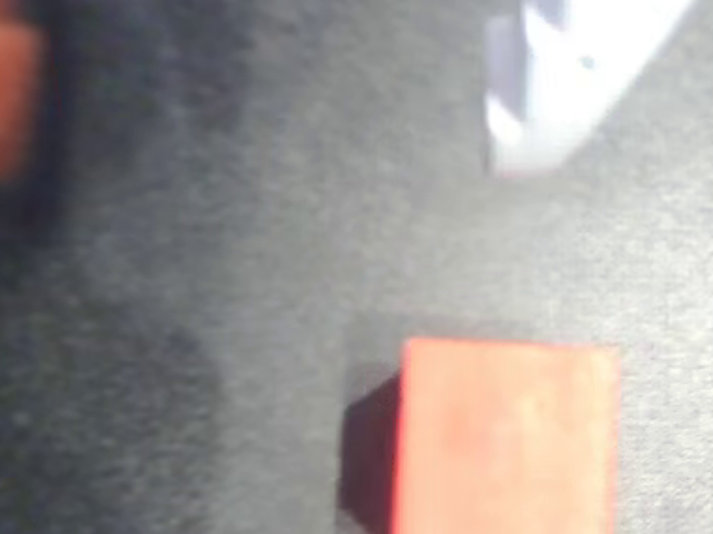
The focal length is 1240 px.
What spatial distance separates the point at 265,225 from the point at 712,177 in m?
0.05

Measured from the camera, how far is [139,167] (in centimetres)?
14.5

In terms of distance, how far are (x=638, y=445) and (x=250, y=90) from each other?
61mm

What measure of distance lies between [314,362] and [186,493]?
0.02 metres

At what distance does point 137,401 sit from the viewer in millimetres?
137

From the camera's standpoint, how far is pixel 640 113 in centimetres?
14.4

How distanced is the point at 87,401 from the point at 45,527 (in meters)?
0.01

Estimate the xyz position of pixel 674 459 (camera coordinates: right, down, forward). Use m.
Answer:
(0.035, 0.021, 0.133)

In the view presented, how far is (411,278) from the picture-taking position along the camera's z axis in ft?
0.46

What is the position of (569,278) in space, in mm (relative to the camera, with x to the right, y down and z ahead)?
(24, 1, 139)

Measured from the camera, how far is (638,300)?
138mm

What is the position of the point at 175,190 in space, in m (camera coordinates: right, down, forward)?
(-0.021, -0.009, 0.144)

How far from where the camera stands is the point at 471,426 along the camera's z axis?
0.12m

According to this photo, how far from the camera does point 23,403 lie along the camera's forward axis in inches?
5.42

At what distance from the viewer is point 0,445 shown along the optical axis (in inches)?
5.37

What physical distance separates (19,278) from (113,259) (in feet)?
0.04

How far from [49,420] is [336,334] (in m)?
0.03

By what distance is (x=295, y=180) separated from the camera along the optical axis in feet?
0.47
